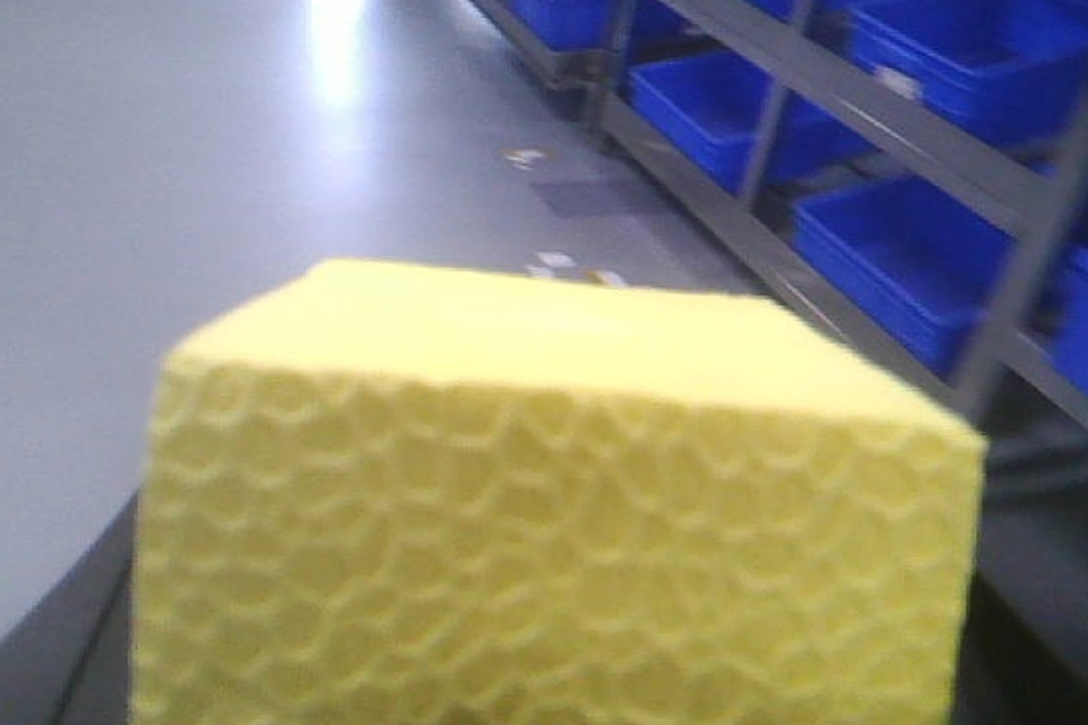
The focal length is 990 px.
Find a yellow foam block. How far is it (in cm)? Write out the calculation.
Position in the image: (468, 516)
Edges: (140, 511), (977, 511)
Apparent size = 977 − 140 = 837 px
Real size ≈ 6.1 cm
Depth = focal length × real size / apparent size = 990 × 6.1 / 837 = 7.2 cm
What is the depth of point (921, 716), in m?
0.075
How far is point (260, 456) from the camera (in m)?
0.069
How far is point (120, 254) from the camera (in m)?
1.932
